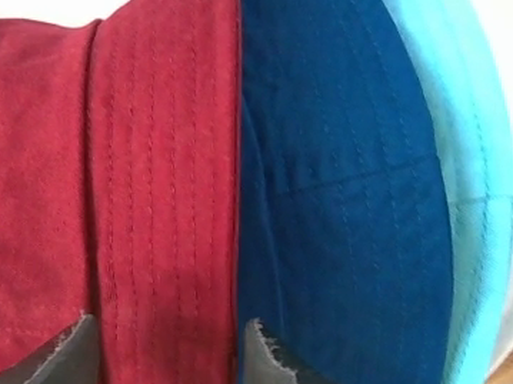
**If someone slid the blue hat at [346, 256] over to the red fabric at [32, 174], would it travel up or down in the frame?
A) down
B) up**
B

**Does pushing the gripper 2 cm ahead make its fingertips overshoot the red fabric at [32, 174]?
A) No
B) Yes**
A

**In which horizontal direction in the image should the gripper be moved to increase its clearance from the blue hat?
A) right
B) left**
B

